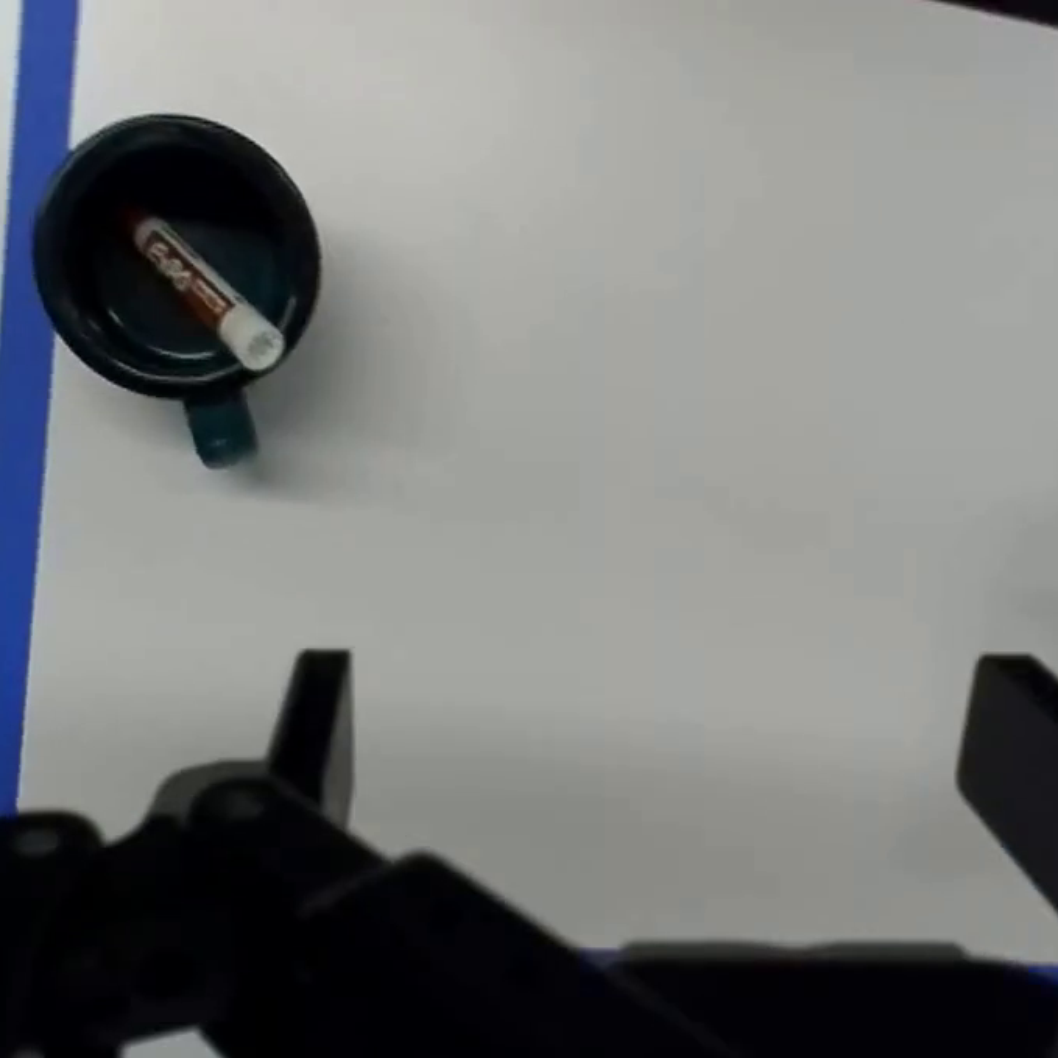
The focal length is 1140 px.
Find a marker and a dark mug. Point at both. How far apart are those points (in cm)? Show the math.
Marker: pixel (204, 290), depth ≈ 43.5 cm
Dark mug: pixel (259, 193), depth ≈ 43.4 cm
Gap across the image ≈ 4.2 cm
Depth gap = 43.5 - 43.4 = 0.1 cm
Straight-line distance = sqrt(gap across the image^2 + depth gap^2) = sqrt(4.2^2 + 0.1^2) = 4.2 cm
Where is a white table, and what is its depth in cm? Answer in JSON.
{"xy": [681, 390], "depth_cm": 56.6}
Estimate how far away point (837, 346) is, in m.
0.575
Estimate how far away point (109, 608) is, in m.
0.540
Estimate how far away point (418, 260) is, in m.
0.531
